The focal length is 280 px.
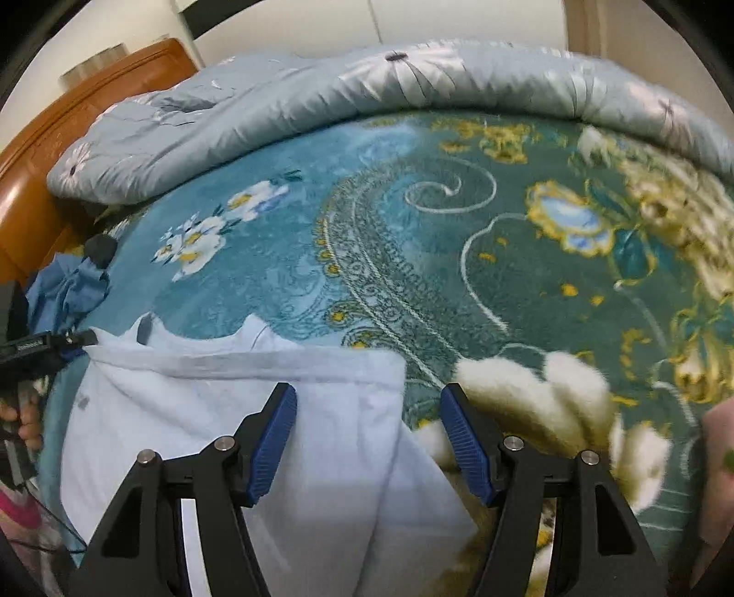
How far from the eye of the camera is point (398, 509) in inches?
3.82

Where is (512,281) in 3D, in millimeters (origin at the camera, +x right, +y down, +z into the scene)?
(84, -18, 143)

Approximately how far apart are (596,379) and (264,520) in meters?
0.175

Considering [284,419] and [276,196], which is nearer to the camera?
[284,419]

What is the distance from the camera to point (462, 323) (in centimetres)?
14.0

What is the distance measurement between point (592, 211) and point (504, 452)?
19.6cm

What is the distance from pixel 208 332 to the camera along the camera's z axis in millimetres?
192

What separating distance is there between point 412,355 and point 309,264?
102 millimetres

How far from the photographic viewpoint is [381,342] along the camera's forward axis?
0.482 ft

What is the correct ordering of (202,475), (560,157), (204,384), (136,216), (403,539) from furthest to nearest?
1. (136,216)
2. (560,157)
3. (204,384)
4. (403,539)
5. (202,475)

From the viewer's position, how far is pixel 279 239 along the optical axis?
22.4 centimetres

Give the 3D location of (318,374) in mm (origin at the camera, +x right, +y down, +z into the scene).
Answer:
(-23, 30, 136)

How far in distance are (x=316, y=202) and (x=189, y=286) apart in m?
0.148

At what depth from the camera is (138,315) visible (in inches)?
9.73

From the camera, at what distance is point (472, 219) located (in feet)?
0.580

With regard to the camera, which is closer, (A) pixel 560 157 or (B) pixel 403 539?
(B) pixel 403 539

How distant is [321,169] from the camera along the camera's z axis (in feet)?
0.899

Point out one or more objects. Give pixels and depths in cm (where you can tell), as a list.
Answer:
- pale blue garment (239, 413)
- grey quilt (413, 78): 26.5 cm
- teal floral blanket (285, 257): 20.9 cm
